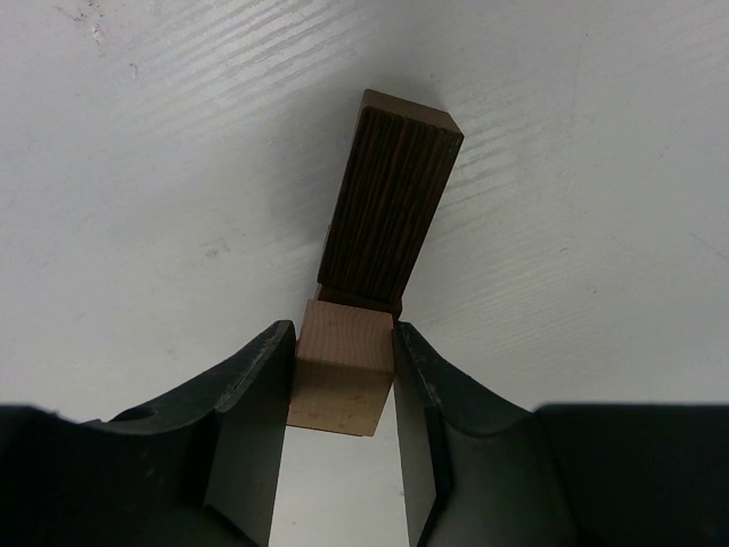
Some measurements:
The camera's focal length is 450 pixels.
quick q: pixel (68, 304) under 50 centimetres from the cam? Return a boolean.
True
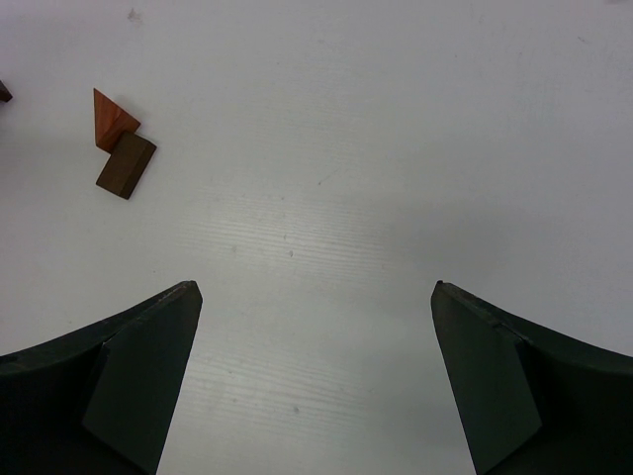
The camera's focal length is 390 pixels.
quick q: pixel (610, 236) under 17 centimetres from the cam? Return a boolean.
False
